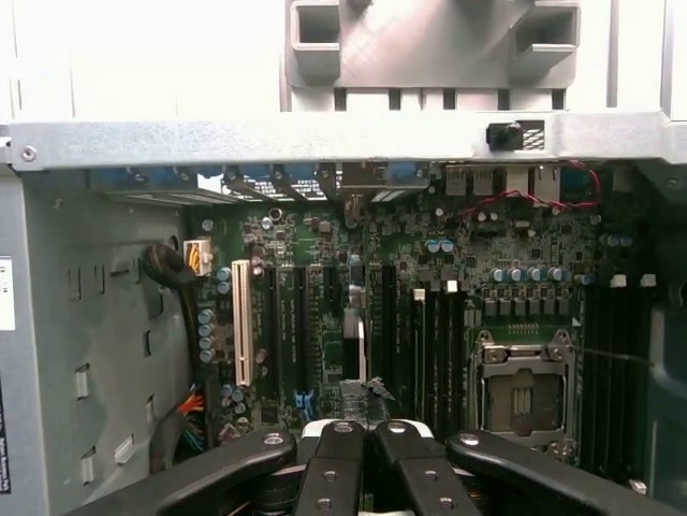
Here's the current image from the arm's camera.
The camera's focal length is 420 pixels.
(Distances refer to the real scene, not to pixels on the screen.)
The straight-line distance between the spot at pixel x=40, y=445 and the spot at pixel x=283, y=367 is 16.2 cm.
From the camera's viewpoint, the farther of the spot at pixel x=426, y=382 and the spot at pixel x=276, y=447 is the spot at pixel x=426, y=382.
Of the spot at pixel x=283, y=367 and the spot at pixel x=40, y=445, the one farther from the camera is the spot at pixel x=283, y=367.
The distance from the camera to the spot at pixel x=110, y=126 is 14.2 cm.
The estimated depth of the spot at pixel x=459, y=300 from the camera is 29.3 cm.
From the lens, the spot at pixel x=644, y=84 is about 30.6 cm away.
